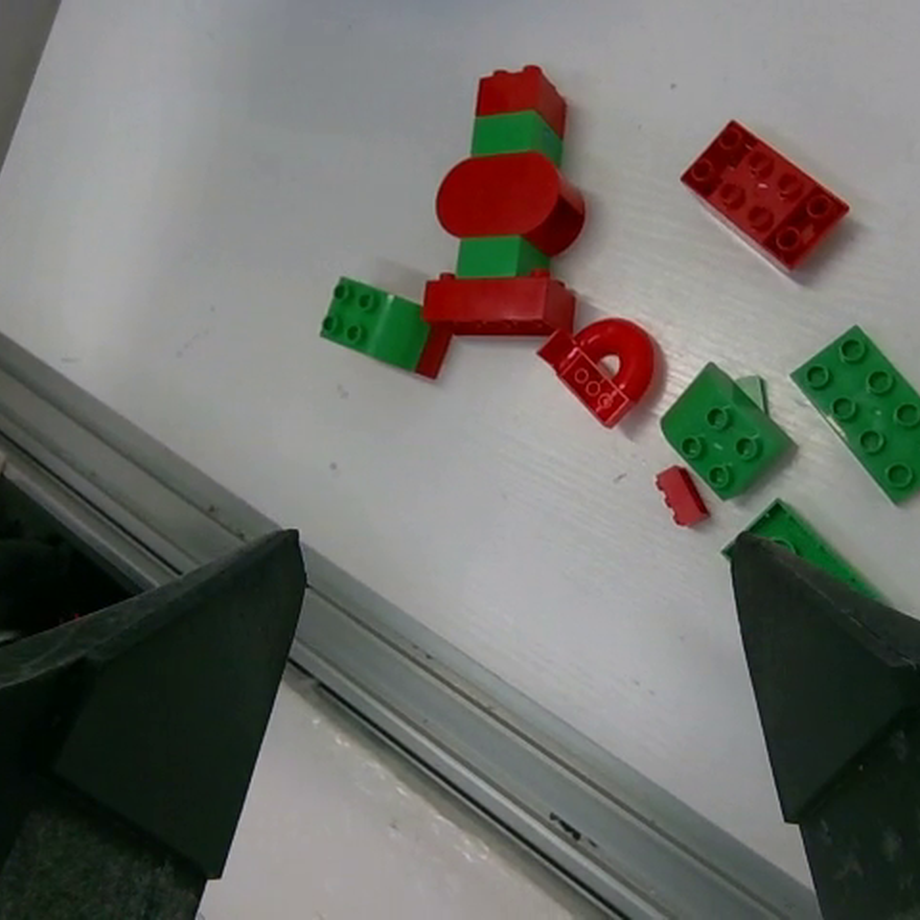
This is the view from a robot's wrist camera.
1. Could you tell me how far to the left or right the red arch at pixel 604,368 is from the fingers?
right by 32 millimetres
2. Find the depth of the metal rail at pixel 432,671.
approximately 375 millimetres
3. what's the forward distance to the green square brick at pixel 727,430 from the fingertips along the approach axis
approximately 114 millimetres
4. Distance the end effector must still advance to come level with the red arch at pixel 604,368?
approximately 167 millimetres
5. What's the distance from my viewpoint to the red bar brick at pixel 499,303?
approximately 332 millimetres
6. left or right to line up w/ the green square brick at pixel 727,430?
right
